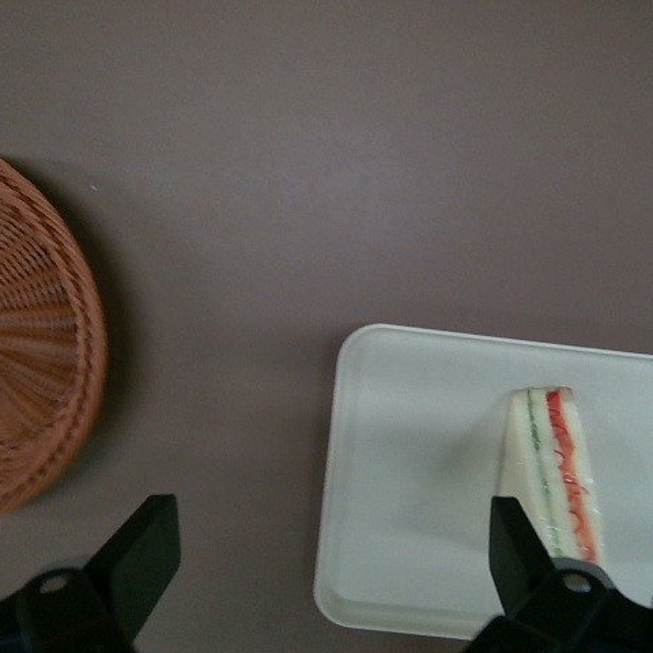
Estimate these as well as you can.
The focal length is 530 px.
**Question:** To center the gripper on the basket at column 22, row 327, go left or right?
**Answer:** Left.

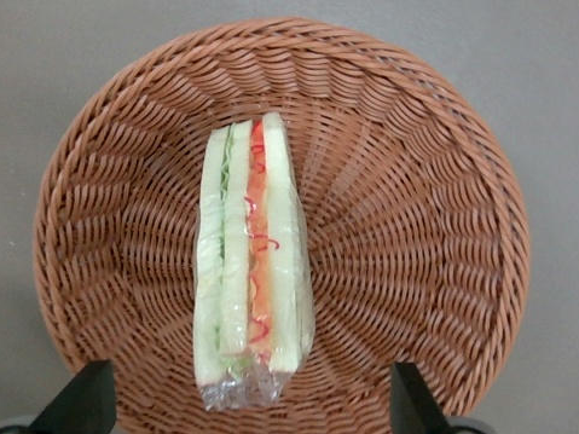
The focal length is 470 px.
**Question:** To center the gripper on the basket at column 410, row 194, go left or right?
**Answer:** Right.

